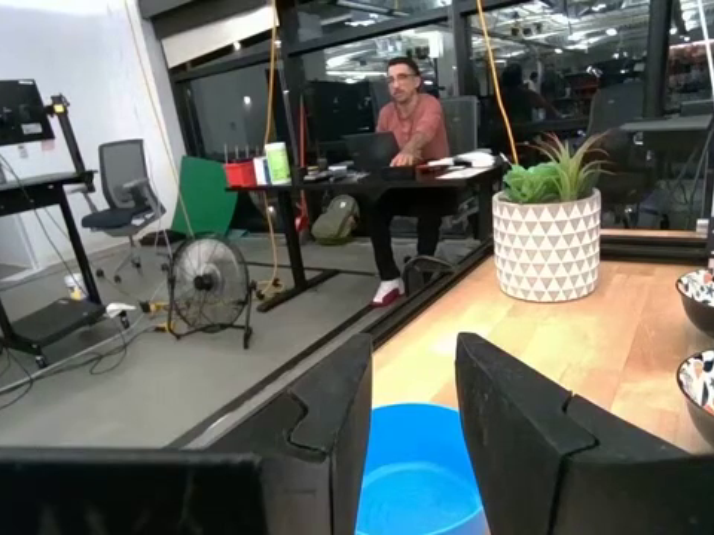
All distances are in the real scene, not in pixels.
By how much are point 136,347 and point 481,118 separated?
223.6cm

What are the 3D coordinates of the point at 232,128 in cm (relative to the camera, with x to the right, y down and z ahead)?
(-106.2, -119.2, 417.1)

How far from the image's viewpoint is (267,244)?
3.856 m

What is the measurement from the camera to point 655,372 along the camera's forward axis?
42.5cm

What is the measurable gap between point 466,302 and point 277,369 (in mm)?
1734

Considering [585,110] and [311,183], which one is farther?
[585,110]

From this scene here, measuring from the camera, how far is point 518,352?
49.0 centimetres

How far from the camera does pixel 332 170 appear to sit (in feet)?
8.556

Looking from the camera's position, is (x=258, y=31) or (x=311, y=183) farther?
(x=258, y=31)

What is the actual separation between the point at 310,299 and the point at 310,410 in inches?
117.71

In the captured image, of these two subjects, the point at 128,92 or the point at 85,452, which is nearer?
the point at 85,452

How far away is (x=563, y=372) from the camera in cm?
44.7

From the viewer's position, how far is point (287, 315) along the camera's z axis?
2.841 meters

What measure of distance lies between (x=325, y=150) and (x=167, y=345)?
1762 mm

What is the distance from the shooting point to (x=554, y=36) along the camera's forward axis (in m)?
3.091

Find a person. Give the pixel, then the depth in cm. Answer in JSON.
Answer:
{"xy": [412, 135], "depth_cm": 229.1}

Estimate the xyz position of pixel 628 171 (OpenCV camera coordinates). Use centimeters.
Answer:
(70.5, -24.9, 122.3)

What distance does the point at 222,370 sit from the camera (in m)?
2.291
